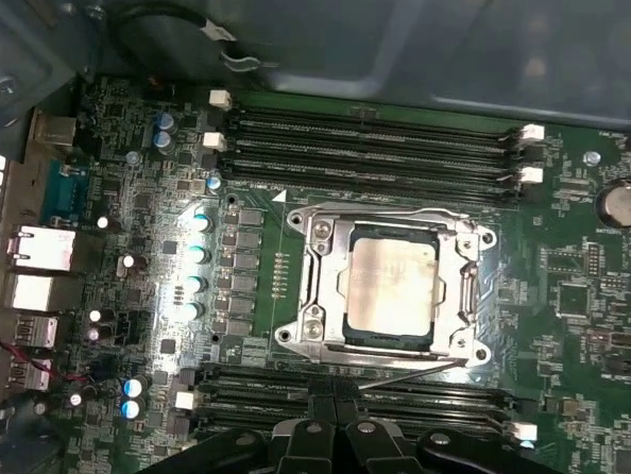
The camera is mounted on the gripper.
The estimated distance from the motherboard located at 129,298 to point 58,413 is 62 millimeters.
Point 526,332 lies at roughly 207 millimeters from the camera.
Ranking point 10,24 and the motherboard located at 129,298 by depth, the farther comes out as the motherboard located at 129,298.
